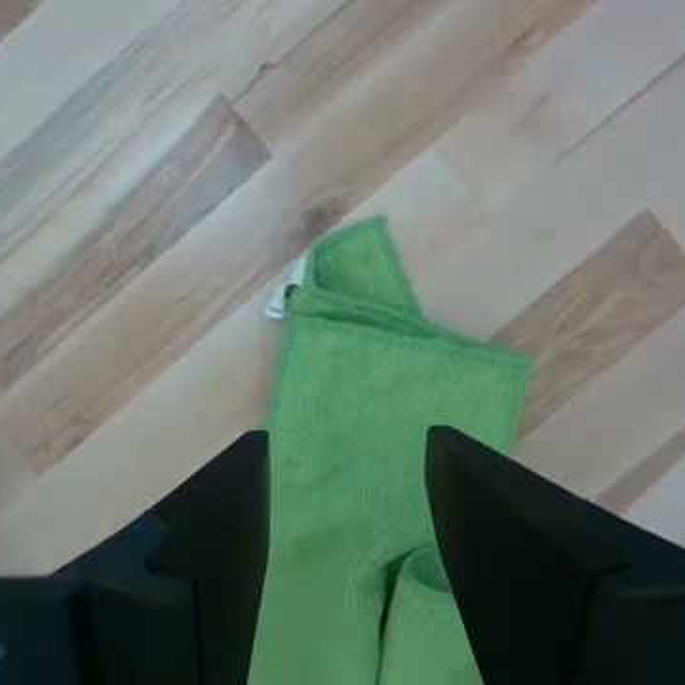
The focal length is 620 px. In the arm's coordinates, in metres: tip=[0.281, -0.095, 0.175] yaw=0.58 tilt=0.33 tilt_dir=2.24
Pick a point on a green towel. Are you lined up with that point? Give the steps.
Green towel: pixel (385, 377)
Going straight down, the gripper lands at: (322, 384)
Offset right in the picture ~ 0.027 m
Offset up in the picture ~ 0.004 m
Picture right, in the arm's axes = (cos(yaw), sin(yaw)) = (cos(0.58), sin(0.58)) = (0.836, 0.548)
Picture up, in the arm's axes = (-sin(yaw), cos(yaw)) = (-0.548, 0.836)
Move = offset right * picture right + offset up * picture up = 0.027 * (0.836, 0.548) + 0.004 * (-0.548, 0.836) = (0.020, 0.018) m
Goal = tip + move = (0.281, -0.095) + (0.020, 0.018) = (0.301, -0.077) m
Distance to move = sqrt(0.020**2 + 0.018**2) = 0.027 m
Lined up (within 0.02 m)? 0.027 >= 0.02, so no
